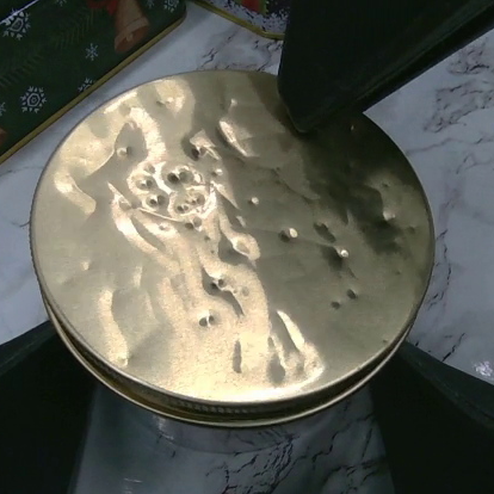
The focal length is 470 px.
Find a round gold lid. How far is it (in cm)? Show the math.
Location: (236, 263)
Endpoints: (31, 241), (432, 241)
Size in pixels = 432 - 31 = 401 px
Actual size ≈ 8.2 cm
Depth = focal length * actual size / size in pixels = 470 * 8.2 / 401 = 9.6 cm
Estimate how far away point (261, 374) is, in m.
0.083
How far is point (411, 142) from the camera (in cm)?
19.5
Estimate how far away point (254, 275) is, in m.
0.091
